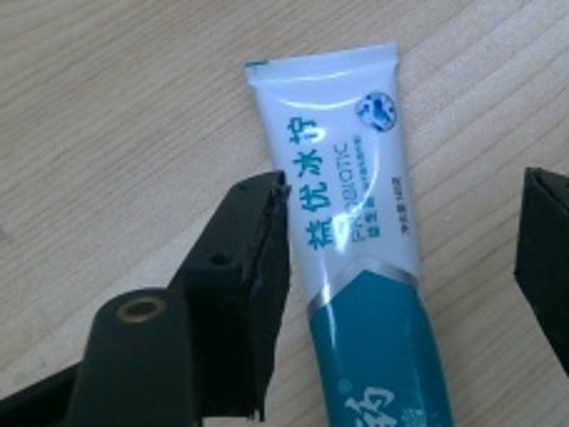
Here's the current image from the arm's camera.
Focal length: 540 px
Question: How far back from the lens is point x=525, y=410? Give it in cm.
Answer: 15.7 cm

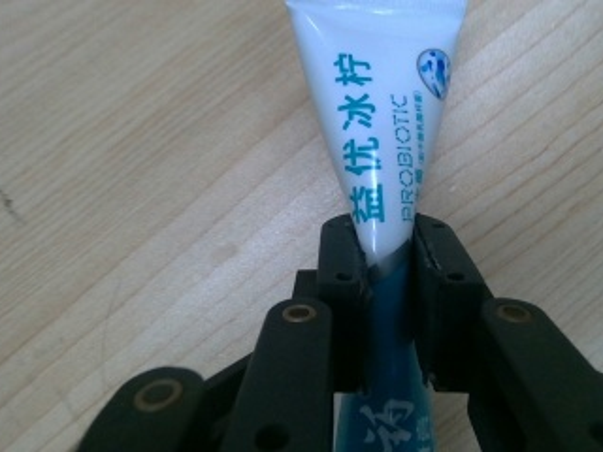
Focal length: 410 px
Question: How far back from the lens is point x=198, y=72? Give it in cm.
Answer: 13.6 cm

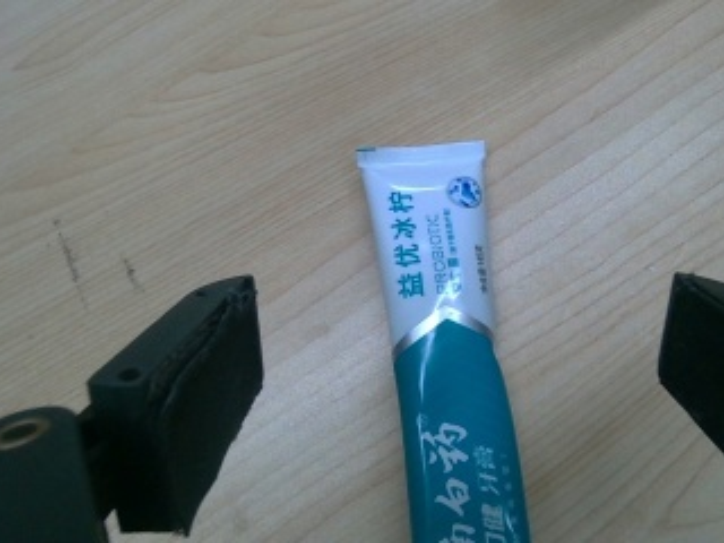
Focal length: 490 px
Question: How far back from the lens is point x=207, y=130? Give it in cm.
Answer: 20.8 cm

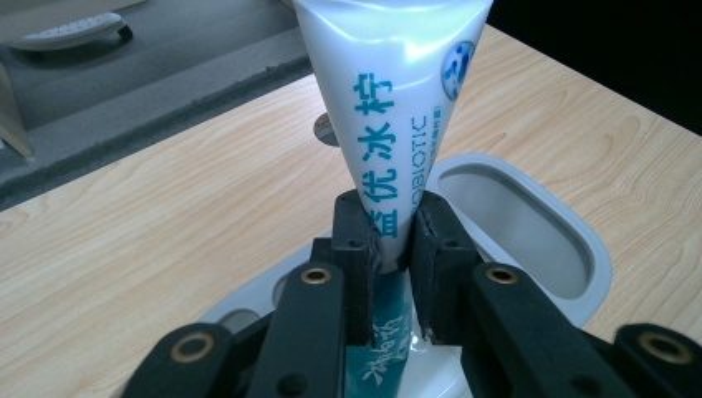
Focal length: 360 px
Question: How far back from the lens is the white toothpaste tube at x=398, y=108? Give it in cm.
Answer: 7.2 cm

